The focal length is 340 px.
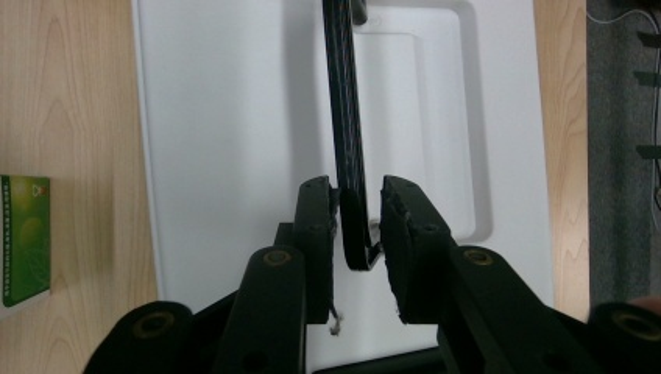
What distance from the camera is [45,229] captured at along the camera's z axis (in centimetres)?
23.8

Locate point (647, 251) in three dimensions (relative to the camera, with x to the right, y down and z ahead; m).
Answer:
(1.092, 0.219, 1.152)

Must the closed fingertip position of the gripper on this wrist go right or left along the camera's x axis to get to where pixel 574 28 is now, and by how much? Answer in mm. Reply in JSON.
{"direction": "right", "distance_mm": 237}

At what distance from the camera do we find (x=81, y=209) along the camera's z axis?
248 millimetres

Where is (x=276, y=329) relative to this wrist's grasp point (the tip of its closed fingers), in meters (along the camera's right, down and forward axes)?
(-0.017, 0.014, -0.061)

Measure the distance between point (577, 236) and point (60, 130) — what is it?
0.464 metres

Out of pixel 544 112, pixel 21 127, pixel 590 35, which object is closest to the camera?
pixel 21 127

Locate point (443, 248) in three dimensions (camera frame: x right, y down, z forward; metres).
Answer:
(0.026, 0.014, 0.075)

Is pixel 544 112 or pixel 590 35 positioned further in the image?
pixel 590 35

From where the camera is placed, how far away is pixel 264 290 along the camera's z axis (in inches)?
2.37

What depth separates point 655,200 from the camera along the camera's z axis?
3.799 ft

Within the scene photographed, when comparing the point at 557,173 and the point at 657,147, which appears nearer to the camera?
the point at 557,173

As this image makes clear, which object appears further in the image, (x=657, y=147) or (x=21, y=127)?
(x=657, y=147)

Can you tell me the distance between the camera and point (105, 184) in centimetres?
25.1

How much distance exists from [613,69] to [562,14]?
108.3cm

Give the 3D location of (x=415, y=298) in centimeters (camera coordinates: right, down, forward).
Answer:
(2.0, 2.6, 7.8)

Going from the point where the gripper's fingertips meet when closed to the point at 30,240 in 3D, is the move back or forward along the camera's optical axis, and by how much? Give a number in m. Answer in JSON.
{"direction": "forward", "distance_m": 0.109}

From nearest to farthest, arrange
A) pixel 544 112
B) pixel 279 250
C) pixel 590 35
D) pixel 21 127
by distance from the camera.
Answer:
pixel 279 250
pixel 21 127
pixel 544 112
pixel 590 35

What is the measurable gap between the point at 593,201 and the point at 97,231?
134.7 cm

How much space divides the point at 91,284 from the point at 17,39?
0.600 ft

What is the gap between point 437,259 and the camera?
0.076 metres

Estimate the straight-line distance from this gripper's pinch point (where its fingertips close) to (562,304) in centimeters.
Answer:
33.2

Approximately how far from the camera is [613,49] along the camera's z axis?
1.116 meters

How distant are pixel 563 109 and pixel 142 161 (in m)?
0.387

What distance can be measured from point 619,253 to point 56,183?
58.58 inches

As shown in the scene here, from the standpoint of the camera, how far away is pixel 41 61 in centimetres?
24.3

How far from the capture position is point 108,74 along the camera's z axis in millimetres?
251
